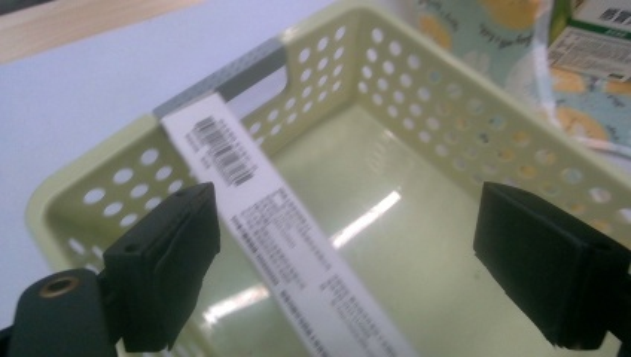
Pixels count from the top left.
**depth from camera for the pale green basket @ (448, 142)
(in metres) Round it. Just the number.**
0.22

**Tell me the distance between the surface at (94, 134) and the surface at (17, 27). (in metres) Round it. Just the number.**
0.18

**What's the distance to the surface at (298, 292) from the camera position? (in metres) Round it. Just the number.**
0.11

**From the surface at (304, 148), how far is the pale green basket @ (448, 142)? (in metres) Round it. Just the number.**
0.10

